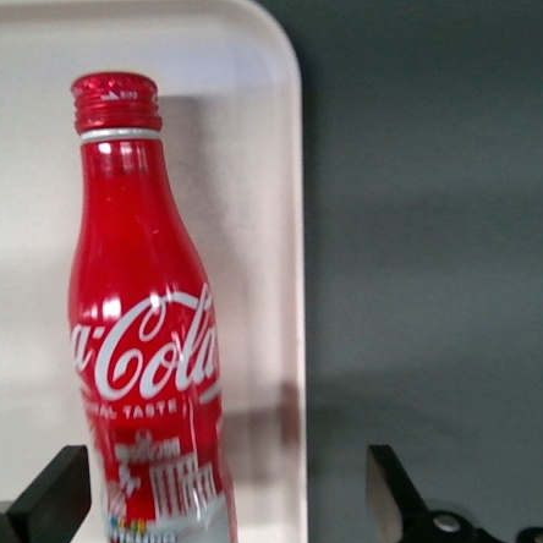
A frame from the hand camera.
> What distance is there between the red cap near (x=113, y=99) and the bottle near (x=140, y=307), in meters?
Best guess: 0.066 m.
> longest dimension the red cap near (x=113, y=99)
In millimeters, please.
Maybe 26 mm.
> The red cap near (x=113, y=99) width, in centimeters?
Around 1.7 cm across.
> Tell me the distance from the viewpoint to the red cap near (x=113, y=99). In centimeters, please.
I'd say 14.7 cm.
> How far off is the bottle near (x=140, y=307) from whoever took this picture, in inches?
Estimated at 6.0 in.
